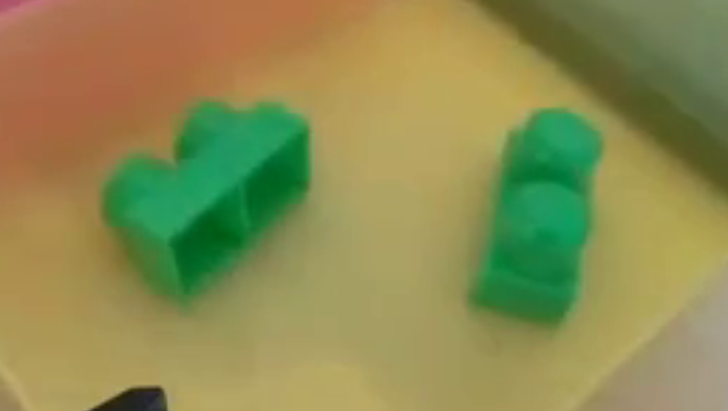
How far does the spot at pixel (669, 208) sit from the spot at pixel (165, 77)? In cm, please. Round it.
=> 18 centimeters.
Guess how far the spot at pixel (165, 77) is from the lens. In cm, please. Round it.
=> 31 centimeters.
Work out how far the spot at pixel (443, 117) is from the camera's viewpoint. In cm, please. Round it.
=> 34 centimeters.
How far away from the viewer does the spot at pixel (414, 310) sit? In cm, please. Round it.
=> 29 centimeters.
What's the distance from my viewpoint to the spot at pixel (165, 106)? In cm, please. Round it.
=> 32 centimeters.
How far does the spot at pixel (664, 384) lie from the point of view of this shot? In cm, please. Round it.
=> 29 centimeters.
